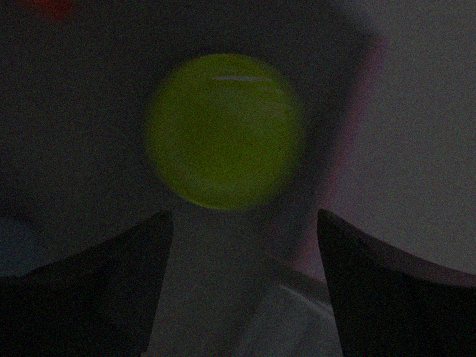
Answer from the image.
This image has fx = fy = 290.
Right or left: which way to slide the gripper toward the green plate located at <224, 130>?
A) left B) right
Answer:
A) left
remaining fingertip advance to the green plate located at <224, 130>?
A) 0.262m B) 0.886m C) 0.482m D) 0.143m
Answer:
D) 0.143m
